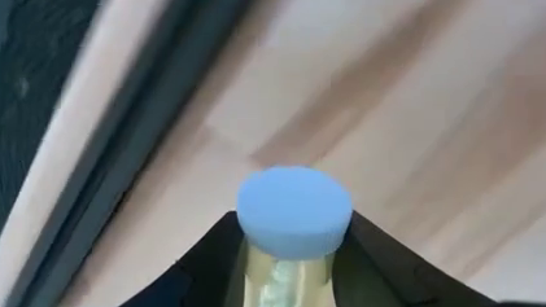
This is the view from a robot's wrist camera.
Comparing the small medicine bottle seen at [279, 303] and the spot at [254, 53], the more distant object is the spot at [254, 53].
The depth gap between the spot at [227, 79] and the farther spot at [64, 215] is 34 mm.
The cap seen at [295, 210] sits 94 mm from the camera.
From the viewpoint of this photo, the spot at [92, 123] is 166 mm away.
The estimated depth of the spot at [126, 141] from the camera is 160 mm.
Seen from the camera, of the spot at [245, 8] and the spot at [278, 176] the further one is the spot at [245, 8].
